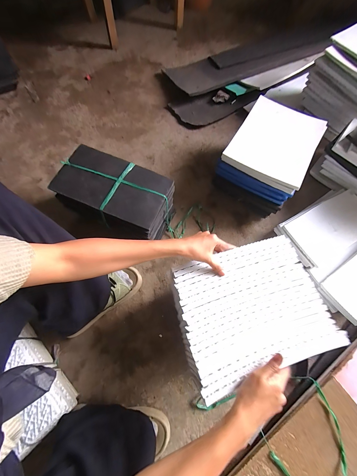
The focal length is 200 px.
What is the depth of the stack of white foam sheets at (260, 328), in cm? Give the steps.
Edge pixels: (185, 352), (320, 294)
Physical span ≈ 29.5 cm
Span in pixels = √((320 - 185)² + (352 - 294)²) = 147 px
Distance = focal length · physical span / span in pixels = 200 · 29.5 / 147 = 40.1 cm
